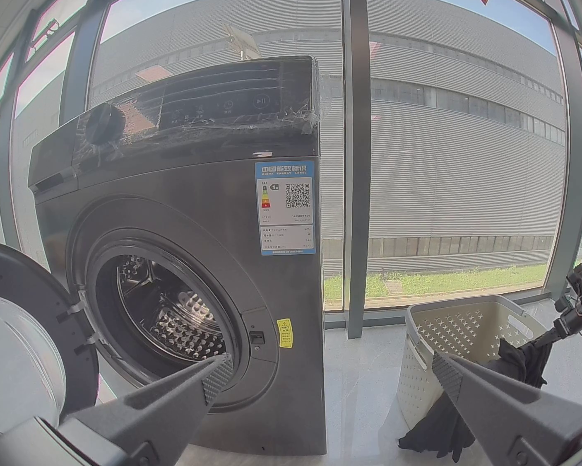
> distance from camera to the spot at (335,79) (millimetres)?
Roughly 775 millimetres from the viewpoint.
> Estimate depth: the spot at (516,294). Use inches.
34.8 inches, roughly.
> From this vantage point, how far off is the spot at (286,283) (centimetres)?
28.0 centimetres from the camera.
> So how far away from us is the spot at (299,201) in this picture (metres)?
I'd say 0.251 metres.
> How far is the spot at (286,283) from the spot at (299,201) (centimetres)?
My estimate is 10.8 centimetres.
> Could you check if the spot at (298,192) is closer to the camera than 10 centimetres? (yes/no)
No
